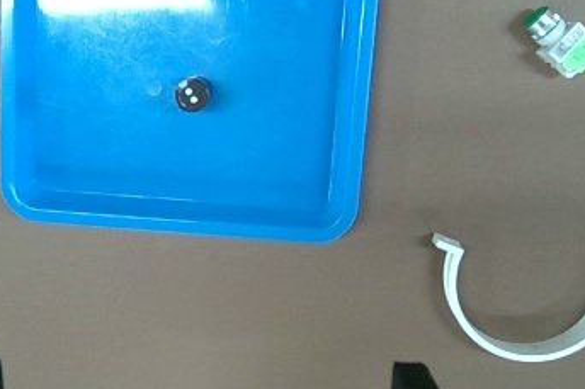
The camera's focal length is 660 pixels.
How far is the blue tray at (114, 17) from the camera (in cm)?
59.5
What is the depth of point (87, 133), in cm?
62.8
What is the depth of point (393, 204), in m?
0.627
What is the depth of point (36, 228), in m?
0.645
